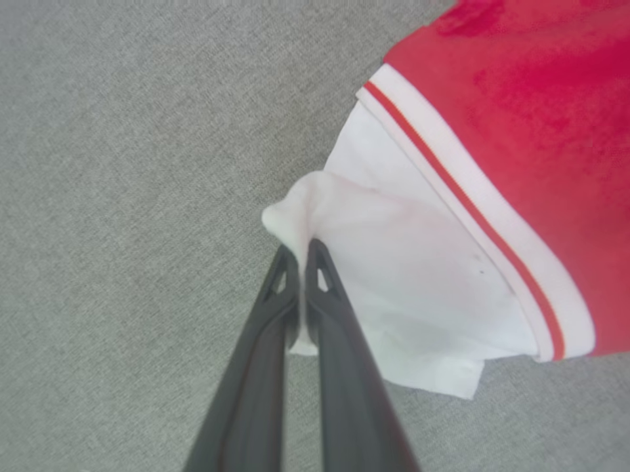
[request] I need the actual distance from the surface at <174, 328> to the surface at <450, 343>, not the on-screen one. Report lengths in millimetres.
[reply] 129 millimeters
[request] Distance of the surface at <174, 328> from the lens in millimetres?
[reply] 157 millimeters
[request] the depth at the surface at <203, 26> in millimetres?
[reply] 148 millimeters
